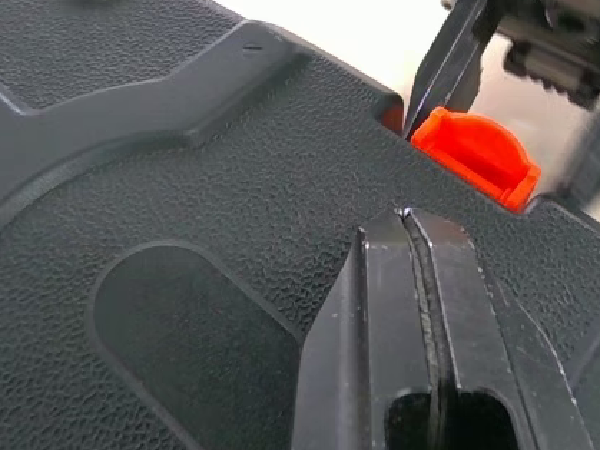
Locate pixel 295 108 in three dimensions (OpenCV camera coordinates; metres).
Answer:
(-0.001, -0.026, 0.127)

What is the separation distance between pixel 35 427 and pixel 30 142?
2.21 inches

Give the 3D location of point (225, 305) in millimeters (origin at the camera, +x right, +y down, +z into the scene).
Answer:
(-12, 14, 99)

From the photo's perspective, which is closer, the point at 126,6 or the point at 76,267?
the point at 76,267

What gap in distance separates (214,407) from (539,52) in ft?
0.471

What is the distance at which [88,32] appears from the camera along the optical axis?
137mm

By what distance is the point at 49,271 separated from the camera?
0.341 feet

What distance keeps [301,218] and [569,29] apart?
0.332 feet

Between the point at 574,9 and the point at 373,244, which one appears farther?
the point at 574,9

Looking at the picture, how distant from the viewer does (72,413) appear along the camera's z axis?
0.089 m

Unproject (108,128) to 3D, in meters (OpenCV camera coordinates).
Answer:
(-0.039, -0.020, 0.119)

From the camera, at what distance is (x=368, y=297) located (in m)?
0.067

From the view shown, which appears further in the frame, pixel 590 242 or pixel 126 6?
pixel 126 6

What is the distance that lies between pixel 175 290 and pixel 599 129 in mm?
110

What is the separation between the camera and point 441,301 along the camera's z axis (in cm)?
6.6

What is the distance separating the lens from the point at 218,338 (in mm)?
95

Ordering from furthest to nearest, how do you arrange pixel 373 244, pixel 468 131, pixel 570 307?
pixel 468 131, pixel 570 307, pixel 373 244

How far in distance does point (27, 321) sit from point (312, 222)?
5.1 cm

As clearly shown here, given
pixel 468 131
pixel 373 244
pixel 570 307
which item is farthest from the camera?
pixel 468 131

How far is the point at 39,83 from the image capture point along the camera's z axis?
0.128m

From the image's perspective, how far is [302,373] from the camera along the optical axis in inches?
2.51

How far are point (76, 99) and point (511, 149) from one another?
0.098 metres

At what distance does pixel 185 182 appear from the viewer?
0.378 feet
